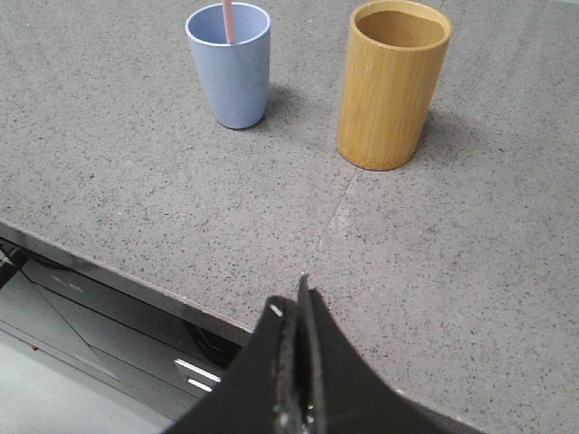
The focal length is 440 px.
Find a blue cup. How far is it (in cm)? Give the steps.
Position in the image: (232, 70)
Endpoints: (195, 66), (269, 66)
Span in pixels = 269 - 195 = 74 px
Physical span ≈ 6.9 cm
Depth = focal length × physical span / span in pixels = 440 × 6.9 / 74 = 41.0 cm
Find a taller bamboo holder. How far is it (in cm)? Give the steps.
Position in the image: (399, 38)
Endpoints: (344, 80), (433, 89)
Span in pixels = √((433 - 344)² + (89 - 80)²) = 89 px
Physical span ≈ 7.6 cm
Depth = focal length × physical span / span in pixels = 440 × 7.6 / 89 = 37.6 cm
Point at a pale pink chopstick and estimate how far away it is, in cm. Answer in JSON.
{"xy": [226, 18], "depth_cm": 38.7}
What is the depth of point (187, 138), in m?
0.471
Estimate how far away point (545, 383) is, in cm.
30.6
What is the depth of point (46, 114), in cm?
49.8
